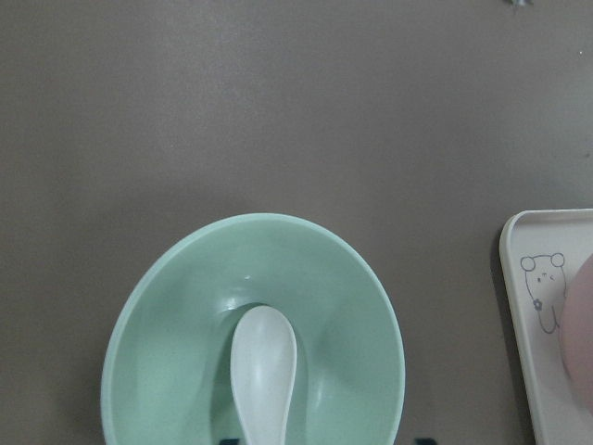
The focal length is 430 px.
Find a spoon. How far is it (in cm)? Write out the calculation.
Location: (264, 342)
Edges: (231, 375), (295, 375)
Span in pixels = 295 − 231 = 64 px
Actual span ≈ 3.4 cm
Depth = focal length × actual span ÷ span in pixels = 430 × 3.4 ÷ 64 = 22.8 cm
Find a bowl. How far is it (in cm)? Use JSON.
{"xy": [165, 384], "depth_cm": 19.0}
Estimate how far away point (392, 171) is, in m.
0.30
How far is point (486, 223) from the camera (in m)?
0.34
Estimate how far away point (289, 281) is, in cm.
22.1
